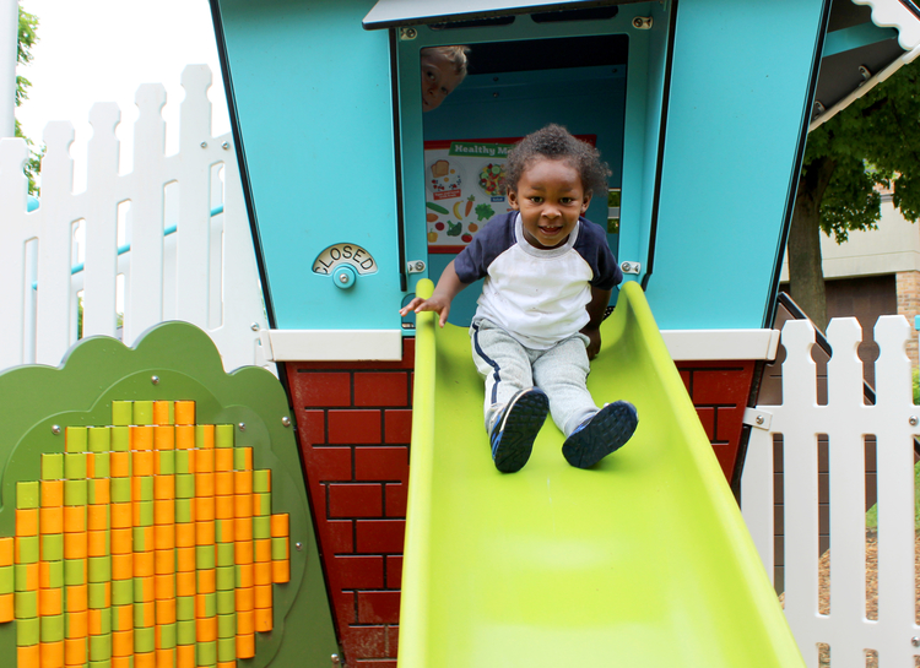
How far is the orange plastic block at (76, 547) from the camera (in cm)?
222.3
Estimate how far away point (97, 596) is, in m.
2.254
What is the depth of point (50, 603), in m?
2.178
